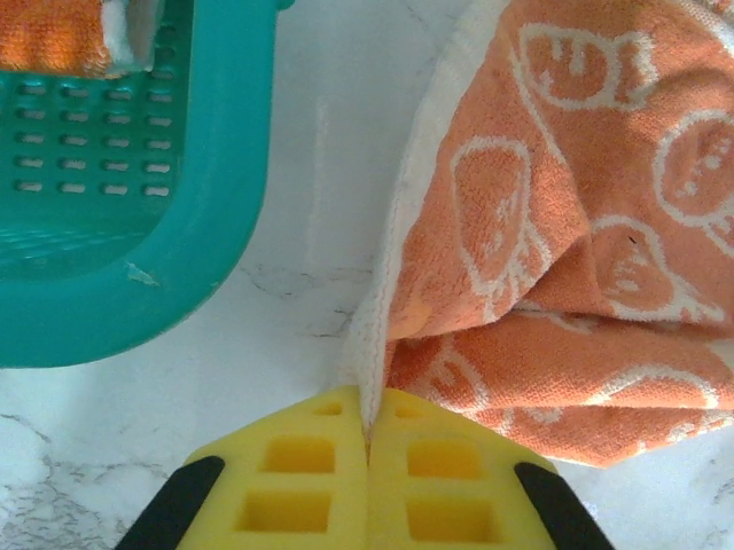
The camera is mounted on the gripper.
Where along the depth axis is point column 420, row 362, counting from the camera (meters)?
It's about 0.166m away.

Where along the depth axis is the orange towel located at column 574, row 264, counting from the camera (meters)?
It's about 0.180m away.

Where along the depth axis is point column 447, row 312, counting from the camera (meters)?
It's about 0.149m away.

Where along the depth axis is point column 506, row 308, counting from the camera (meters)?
It's about 0.162m away.

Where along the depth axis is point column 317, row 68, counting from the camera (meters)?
It's about 0.181m away.

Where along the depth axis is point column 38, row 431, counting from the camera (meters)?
It's about 0.165m away.

